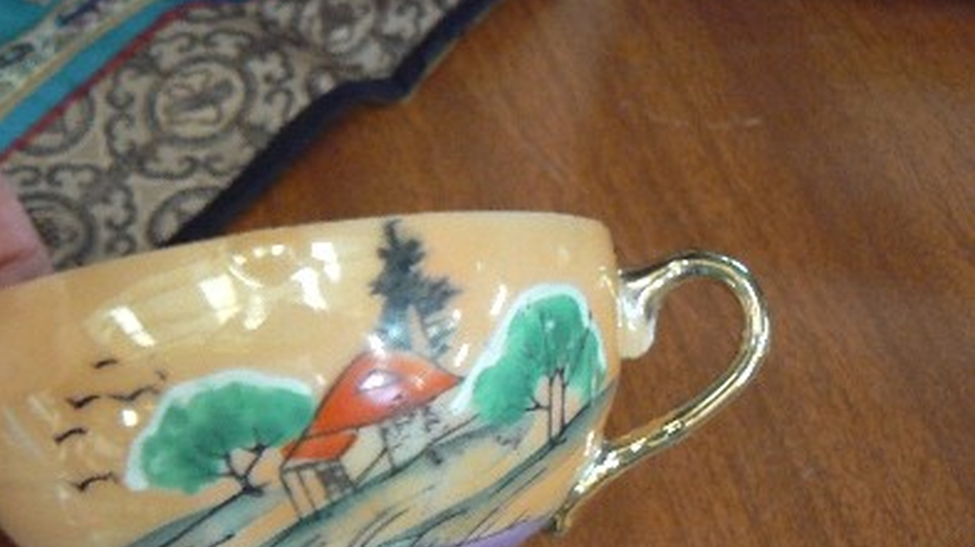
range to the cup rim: 0.240 m
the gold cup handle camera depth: 0.279 m
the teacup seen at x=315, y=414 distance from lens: 0.245 m
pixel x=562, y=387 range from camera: 0.259 m
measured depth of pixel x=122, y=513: 0.254 m
